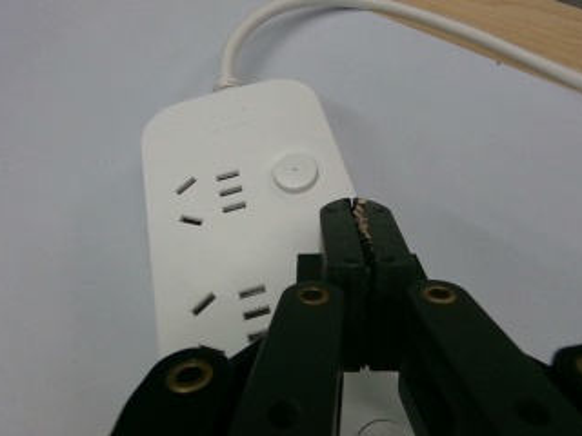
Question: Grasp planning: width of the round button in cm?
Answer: 1.5 centimeters

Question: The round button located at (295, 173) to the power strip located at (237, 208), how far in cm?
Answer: 2.2 centimeters

